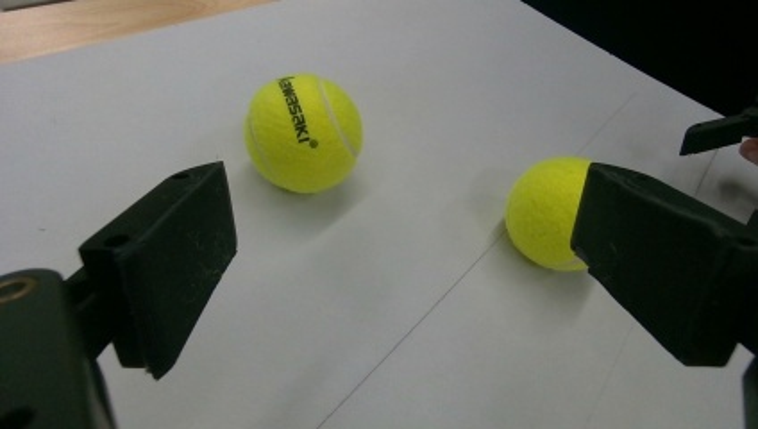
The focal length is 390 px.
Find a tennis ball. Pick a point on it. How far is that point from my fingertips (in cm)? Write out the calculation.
Where the fingertips would meet: pixel (396, 197), depth ~ 10.8 cm
Tennis ball: pixel (304, 134), depth ~ 19.1 cm
Ahead = object depth - fingertip depth = 19.1 - 10.8 = 8.3 cm
Right of the fingertips ~ -4.1 cm
Down from the fingertips ~ -3.5 cm
Distance = sqrt(ahead**2 + right**2 + down**2) = sqrt(8.3**2 + (-4.1)**2 + (-3.5)**2) = 9.9 cm
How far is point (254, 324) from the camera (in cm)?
18.5
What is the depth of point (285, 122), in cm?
19.0
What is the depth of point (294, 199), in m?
0.234
